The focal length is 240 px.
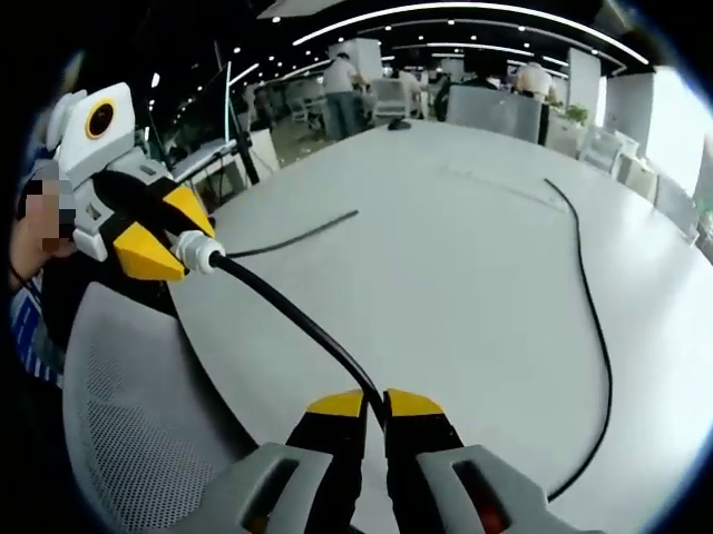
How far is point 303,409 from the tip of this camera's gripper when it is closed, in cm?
10.5

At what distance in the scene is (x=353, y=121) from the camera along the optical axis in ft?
9.732

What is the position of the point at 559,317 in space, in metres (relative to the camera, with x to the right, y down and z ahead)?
(0.225, 0.048, 0.204)

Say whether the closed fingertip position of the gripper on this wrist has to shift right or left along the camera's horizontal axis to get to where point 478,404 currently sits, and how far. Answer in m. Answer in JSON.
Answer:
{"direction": "right", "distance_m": 0.093}

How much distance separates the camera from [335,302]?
26.9cm

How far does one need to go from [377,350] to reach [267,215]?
366 millimetres

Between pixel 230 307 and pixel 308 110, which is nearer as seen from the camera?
pixel 230 307

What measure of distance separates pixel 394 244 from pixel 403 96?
2.907 m

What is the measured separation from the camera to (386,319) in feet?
0.800

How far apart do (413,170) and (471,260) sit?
314 millimetres

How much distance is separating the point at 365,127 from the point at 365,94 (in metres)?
0.570

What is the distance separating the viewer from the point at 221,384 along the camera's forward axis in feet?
0.679

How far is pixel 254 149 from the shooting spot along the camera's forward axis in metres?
1.535

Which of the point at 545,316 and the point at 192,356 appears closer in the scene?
the point at 545,316

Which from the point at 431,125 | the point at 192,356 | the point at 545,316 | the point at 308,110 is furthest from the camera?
the point at 308,110

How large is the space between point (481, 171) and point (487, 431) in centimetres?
53.0

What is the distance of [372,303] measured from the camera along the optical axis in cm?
26.1

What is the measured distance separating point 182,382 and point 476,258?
412 millimetres

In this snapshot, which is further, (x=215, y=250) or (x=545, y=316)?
(x=545, y=316)

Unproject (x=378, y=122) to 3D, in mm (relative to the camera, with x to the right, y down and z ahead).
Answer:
(150, -2030, 2636)

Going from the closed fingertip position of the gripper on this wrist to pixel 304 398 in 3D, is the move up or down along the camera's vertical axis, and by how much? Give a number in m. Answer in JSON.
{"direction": "down", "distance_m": 0.052}

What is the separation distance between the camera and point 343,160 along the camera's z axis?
23.85 inches

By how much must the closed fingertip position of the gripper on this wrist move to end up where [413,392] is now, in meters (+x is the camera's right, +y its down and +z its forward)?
(0.037, 0.040, 0.061)

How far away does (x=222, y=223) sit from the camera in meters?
0.467

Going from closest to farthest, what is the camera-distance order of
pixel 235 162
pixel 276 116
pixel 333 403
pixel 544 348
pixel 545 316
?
pixel 333 403 → pixel 544 348 → pixel 545 316 → pixel 235 162 → pixel 276 116

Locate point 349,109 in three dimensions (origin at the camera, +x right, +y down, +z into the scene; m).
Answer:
(-0.256, -2.444, 2.814)

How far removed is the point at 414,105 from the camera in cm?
246.9
